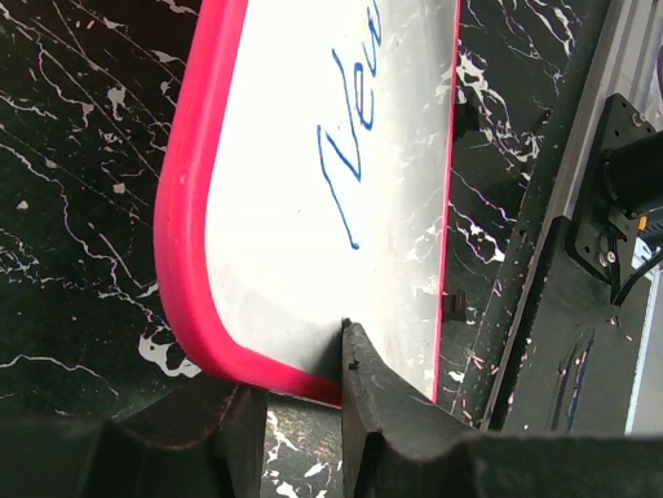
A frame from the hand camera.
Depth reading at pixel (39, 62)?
Close to 0.271 metres.

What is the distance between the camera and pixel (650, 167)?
Maybe 0.434 metres.

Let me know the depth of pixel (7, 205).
The depth is 0.246 metres.

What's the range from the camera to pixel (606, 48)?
Pixel (606, 48) sits about 0.551 metres away.

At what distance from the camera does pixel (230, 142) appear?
About 0.082 metres.

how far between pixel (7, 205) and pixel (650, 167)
About 0.472 metres.

